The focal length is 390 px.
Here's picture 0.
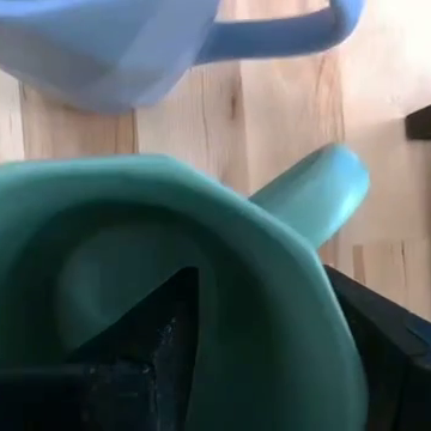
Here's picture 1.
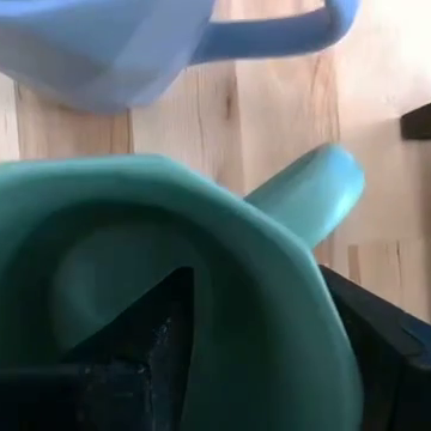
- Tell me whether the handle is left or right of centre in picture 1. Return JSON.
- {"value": "right"}
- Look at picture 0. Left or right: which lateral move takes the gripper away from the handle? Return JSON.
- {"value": "left"}
